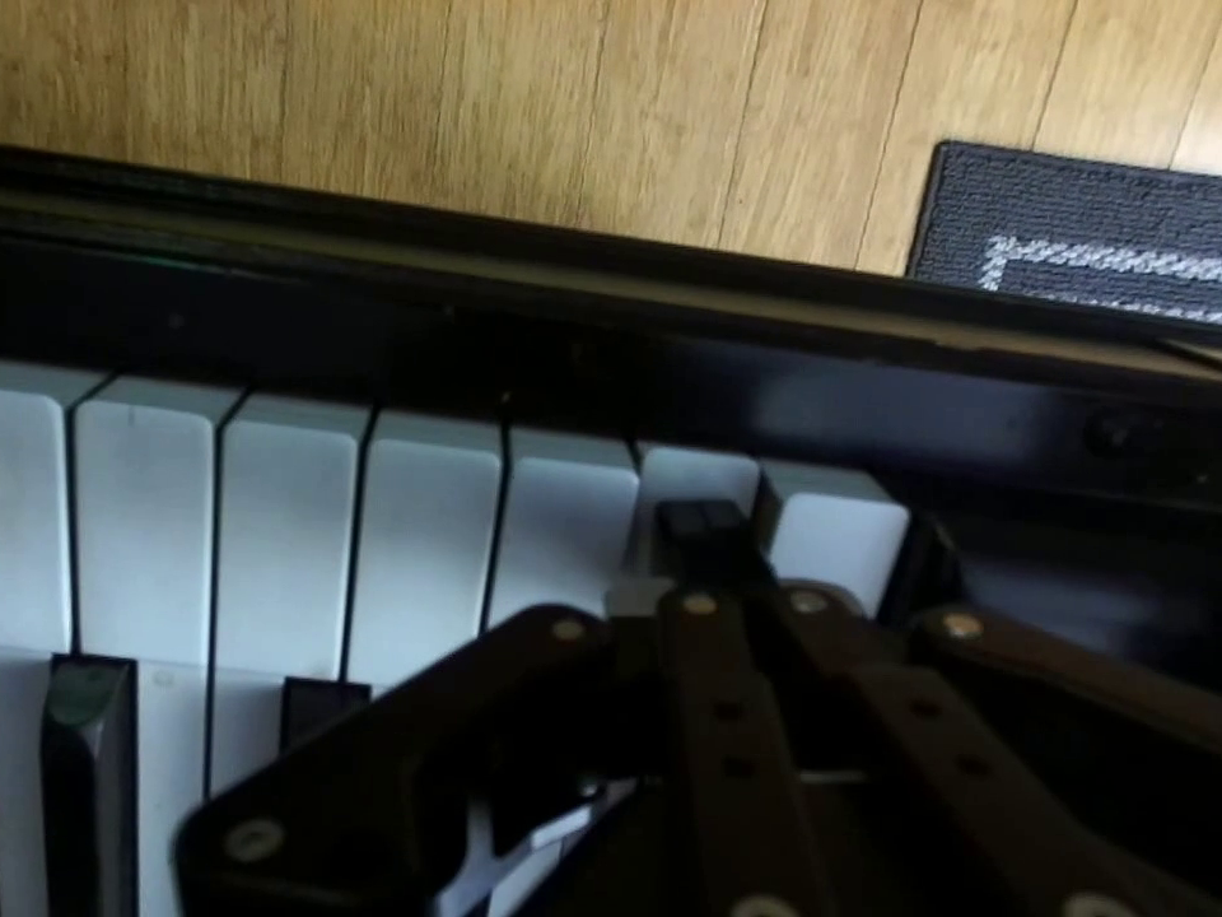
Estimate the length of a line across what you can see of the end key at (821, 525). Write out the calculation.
Physical size ≈ 2.6 cm
Endpoints: (761, 502), (898, 555)
Size in pixels = √((898 − 761)² + (555 − 502)²) = 147 px
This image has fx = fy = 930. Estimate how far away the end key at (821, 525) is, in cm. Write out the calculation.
Distance from the camera = focal length × physical size / size in pixels = 930 × 2.6 / 147 = 16.4 cm
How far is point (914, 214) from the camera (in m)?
0.909
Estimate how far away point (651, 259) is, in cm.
21.2
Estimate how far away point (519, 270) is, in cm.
18.7
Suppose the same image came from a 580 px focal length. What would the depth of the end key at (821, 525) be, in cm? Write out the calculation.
Distance from the camera = focal length × physical size / size in pixels = 580 × 2.6 / 147 = 10.3 cm
